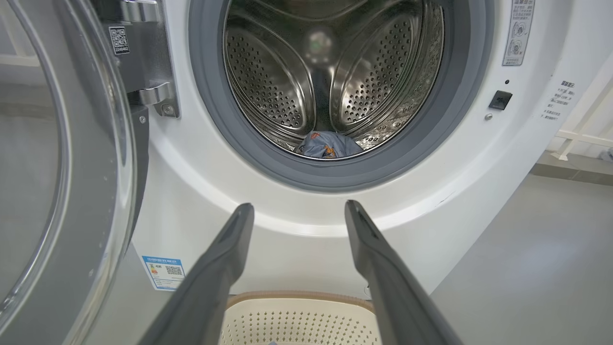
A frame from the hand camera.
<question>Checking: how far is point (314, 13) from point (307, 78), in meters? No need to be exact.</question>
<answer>Looks like 0.14 m.</answer>
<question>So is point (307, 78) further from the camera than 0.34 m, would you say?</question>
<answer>yes</answer>
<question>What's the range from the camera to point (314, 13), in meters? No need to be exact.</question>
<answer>Estimated at 0.49 m.</answer>
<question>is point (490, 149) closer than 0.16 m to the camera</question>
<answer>no</answer>
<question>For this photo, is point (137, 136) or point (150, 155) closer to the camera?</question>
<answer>Point (137, 136) is the nearer one.</answer>
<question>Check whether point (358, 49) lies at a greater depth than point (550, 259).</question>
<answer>no</answer>
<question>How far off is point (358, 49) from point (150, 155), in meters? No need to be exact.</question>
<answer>About 0.48 m, straight-line.</answer>
